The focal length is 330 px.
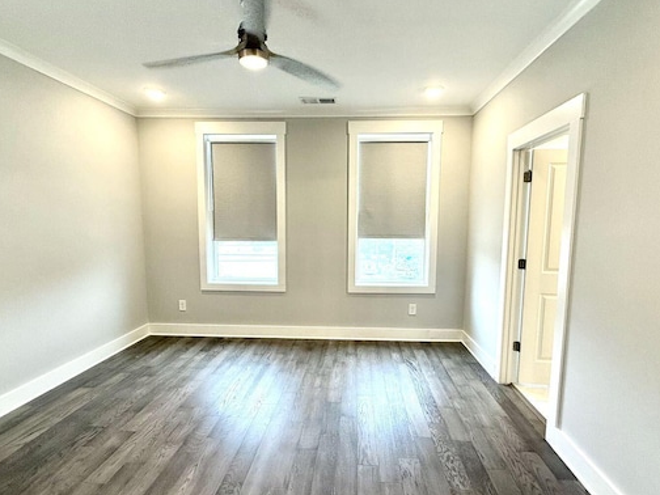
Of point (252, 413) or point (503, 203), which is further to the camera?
point (503, 203)

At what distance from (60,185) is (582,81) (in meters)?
3.89

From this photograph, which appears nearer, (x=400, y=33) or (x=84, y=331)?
(x=400, y=33)

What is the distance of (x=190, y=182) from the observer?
13.0 ft

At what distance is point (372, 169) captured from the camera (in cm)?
383

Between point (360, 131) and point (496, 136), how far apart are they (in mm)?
1427

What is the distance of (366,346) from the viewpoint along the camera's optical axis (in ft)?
12.3

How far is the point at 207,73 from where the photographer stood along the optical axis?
2.87 meters

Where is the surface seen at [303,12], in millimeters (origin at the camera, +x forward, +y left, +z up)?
(1986, 149, 1369)

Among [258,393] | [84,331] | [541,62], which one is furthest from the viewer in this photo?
[84,331]

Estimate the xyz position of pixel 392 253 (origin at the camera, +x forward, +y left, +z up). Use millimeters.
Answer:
(3917, -755, -77)

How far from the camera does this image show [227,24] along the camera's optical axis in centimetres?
215

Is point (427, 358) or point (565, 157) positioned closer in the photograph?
point (565, 157)

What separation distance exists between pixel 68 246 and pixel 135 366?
1245 millimetres

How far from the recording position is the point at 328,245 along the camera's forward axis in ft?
12.8

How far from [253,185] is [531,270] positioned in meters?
3.02

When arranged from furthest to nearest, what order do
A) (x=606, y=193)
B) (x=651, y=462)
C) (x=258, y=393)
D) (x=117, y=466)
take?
(x=258, y=393)
(x=117, y=466)
(x=606, y=193)
(x=651, y=462)

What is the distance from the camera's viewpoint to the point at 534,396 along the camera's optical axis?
2.62 m

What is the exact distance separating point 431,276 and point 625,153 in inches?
96.0

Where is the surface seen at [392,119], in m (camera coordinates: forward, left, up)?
(3.73, -0.71, 1.42)

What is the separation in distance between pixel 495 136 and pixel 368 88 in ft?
4.12

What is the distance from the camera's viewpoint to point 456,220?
3.74 m

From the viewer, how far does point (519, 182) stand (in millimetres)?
2703
